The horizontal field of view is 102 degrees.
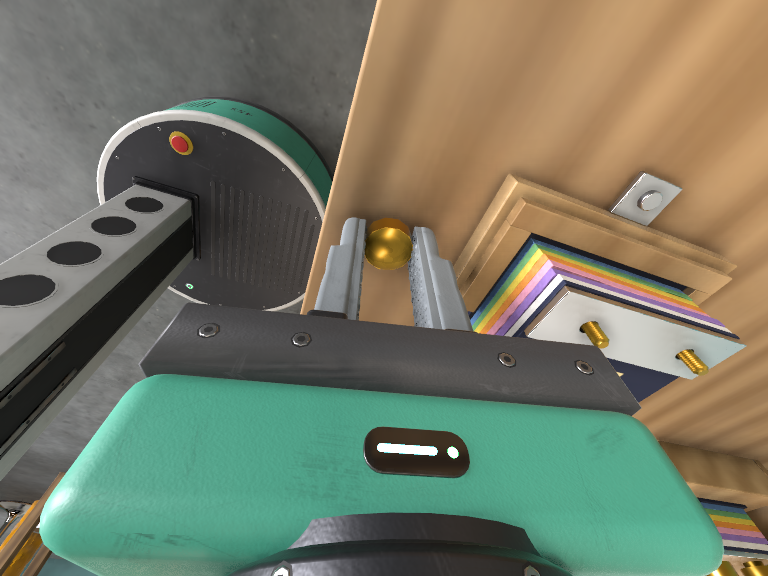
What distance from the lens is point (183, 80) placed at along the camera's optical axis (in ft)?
2.71

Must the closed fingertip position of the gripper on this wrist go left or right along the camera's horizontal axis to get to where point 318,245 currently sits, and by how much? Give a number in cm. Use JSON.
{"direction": "left", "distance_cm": 3.9}

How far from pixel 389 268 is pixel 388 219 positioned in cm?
2.5

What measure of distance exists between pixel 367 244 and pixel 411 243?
21mm

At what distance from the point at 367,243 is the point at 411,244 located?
21 millimetres

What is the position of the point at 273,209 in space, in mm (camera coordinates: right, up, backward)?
(-275, 195, -767)

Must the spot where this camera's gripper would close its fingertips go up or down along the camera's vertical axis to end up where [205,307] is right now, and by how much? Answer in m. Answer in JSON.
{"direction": "down", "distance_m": 0.030}

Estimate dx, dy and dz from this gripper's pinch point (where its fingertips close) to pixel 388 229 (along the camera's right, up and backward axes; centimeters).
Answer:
(0.0, 0.2, 1.8)

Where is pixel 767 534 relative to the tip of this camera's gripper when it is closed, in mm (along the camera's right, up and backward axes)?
(402, -285, -162)

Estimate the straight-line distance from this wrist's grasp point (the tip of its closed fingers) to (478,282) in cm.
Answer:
5.4

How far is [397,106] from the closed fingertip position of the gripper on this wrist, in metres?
0.06

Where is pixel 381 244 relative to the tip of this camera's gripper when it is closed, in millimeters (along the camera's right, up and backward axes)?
(-3, -5, 15)

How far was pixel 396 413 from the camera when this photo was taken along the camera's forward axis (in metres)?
0.06

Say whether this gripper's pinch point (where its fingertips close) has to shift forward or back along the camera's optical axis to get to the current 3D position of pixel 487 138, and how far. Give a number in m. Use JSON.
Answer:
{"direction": "back", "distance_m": 0.024}

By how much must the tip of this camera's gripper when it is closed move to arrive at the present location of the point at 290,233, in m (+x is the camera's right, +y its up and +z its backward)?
(-0.247, 0.117, -0.647)

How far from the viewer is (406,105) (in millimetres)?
131

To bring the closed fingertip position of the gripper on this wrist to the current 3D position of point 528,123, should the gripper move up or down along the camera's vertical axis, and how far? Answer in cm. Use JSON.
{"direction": "up", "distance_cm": 4.6}

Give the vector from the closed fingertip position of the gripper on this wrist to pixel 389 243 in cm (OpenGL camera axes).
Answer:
(0.1, -0.4, 1.5)

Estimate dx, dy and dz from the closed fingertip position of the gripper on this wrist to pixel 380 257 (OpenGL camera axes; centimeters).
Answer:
(-0.4, -1.1, 1.0)

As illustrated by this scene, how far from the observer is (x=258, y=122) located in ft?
2.35
